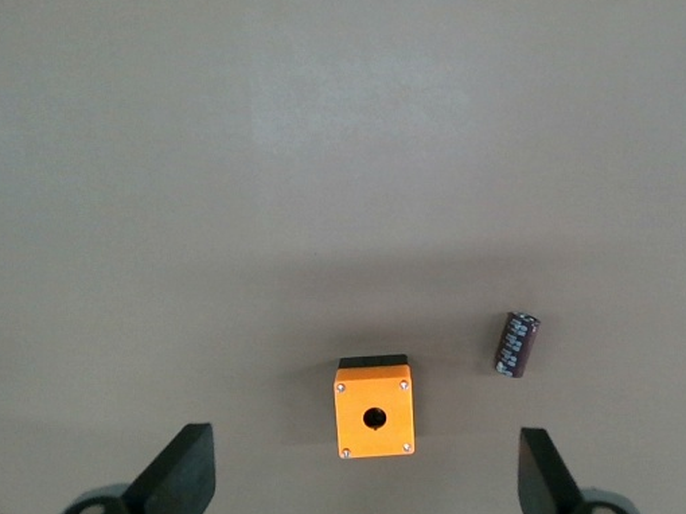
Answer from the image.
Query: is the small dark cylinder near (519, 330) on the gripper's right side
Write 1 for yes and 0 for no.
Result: 1
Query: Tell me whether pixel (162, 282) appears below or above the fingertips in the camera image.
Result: above
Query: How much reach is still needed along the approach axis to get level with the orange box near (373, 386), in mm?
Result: 313 mm
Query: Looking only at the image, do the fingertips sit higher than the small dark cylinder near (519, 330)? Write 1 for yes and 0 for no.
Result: 0
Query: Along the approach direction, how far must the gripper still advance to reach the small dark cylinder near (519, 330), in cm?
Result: 35.1 cm
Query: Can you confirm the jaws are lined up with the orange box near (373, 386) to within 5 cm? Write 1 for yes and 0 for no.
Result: 0
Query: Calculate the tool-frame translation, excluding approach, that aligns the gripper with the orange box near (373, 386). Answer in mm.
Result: left by 16 mm; down by 104 mm
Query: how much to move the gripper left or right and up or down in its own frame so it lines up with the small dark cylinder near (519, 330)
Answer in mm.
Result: right by 128 mm; down by 61 mm
